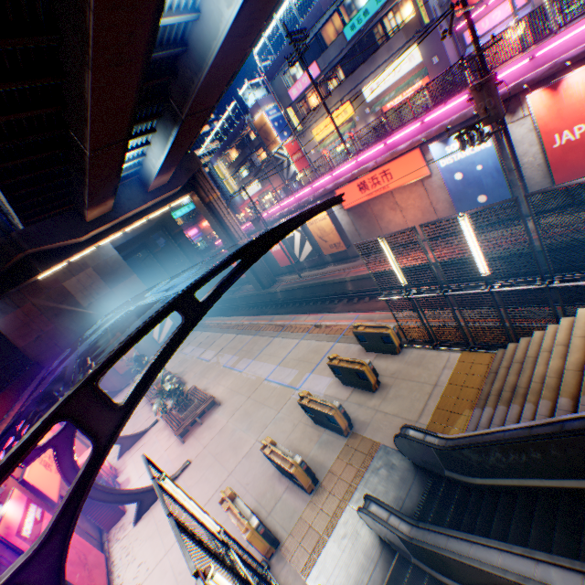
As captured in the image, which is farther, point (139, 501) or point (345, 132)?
point (345, 132)

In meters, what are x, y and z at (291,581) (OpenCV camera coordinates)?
(-0.03, 7.18, 7.26)

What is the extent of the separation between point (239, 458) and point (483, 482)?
9.02m

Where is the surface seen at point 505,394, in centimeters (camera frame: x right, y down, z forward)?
(539, 257, 739)

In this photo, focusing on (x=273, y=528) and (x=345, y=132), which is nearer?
(x=273, y=528)

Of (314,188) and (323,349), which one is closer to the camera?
(323,349)

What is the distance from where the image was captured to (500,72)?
12648 mm

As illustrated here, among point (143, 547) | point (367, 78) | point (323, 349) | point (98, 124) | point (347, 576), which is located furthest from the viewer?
point (367, 78)

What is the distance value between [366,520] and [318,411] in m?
3.60

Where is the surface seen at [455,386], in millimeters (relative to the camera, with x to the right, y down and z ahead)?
(5173, 2970, 9273)

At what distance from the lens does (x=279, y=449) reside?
9.61m

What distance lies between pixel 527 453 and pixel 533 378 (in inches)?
106

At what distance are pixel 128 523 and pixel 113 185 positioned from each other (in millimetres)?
18547

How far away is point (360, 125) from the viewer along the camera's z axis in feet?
94.5

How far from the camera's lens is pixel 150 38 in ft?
30.3

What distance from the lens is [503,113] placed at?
1139cm

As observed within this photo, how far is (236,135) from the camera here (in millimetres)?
43906

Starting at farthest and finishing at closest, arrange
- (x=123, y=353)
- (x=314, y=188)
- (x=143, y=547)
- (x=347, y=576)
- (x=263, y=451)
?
(x=314, y=188), (x=143, y=547), (x=263, y=451), (x=347, y=576), (x=123, y=353)

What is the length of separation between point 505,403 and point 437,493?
2755 millimetres

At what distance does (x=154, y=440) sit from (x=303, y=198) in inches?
801

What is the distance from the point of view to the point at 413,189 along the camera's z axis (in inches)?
703

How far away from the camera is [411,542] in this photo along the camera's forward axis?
5.42 metres

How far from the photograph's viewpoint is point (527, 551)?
3535mm
